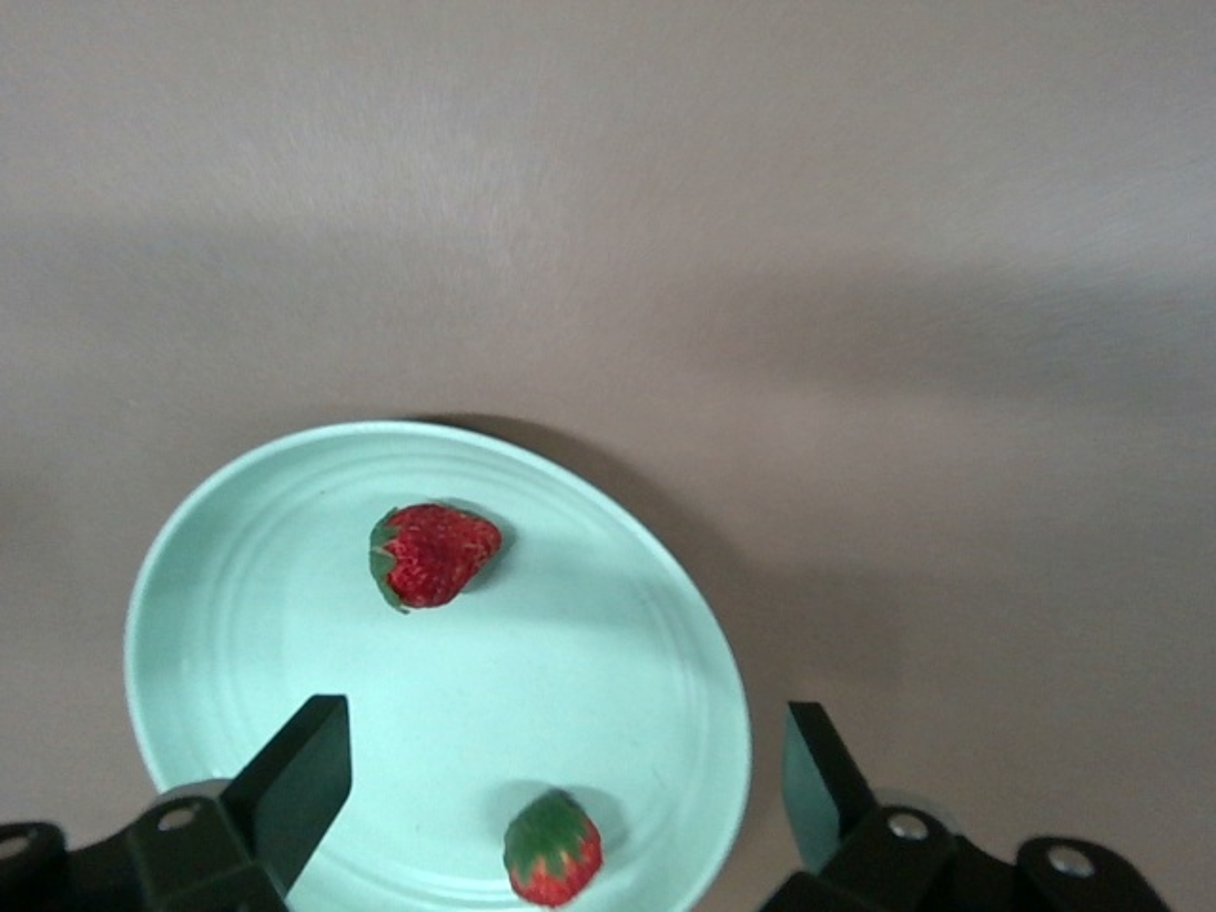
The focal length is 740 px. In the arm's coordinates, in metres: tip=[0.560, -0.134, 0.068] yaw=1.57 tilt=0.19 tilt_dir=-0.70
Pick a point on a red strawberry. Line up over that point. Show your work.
Red strawberry: pixel (428, 546)
Where the gripper would land: (607, 613)
Error right in the picture: about -0.047 m
Error up in the picture: about 0.029 m
Picture right, in the arm's axes = (cos(yaw), sin(yaw)) = (cos(1.57), sin(1.57)) = (0.001, 1.000)
Picture up, in the arm's axes = (-sin(yaw), cos(yaw)) = (-1.000, 0.001)
Move = error right * picture right + error up * picture up = -0.047 * (0.001, 1.000) + 0.029 * (-1.000, 0.001) = (-0.029, -0.047) m
Target = tip + move = (0.560, -0.134) + (-0.029, -0.047) = (0.531, -0.181) m
Length of the move = sqrt((-0.029)^2 + (-0.047)^2) = 0.055 m
Lined up to begin with (within 0.02 m)? 0.055 >= 0.02, so no
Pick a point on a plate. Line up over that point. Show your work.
Plate: pixel (580, 673)
Where the gripper would land: (607, 613)
Error right in the picture: about -0.009 m
Error up in the picture: about -0.022 m
Picture right, in the arm's axes = (cos(yaw), sin(yaw)) = (cos(1.57), sin(1.57)) = (0.001, 1.000)
Picture up, in the arm's axes = (-sin(yaw), cos(yaw)) = (-1.000, 0.001)
Move = error right * picture right + error up * picture up = -0.009 * (0.001, 1.000) + (-0.022) * (-1.000, 0.001) = (0.022, -0.009) m
Target = tip + move = (0.560, -0.134) + (0.022, -0.009) = (0.582, -0.143) m
Length of the move = sqrt(0.022^2 + (-0.009)^2) = 0.024 m
Lined up to begin with (within 0.02 m)? 0.024 >= 0.02, so no
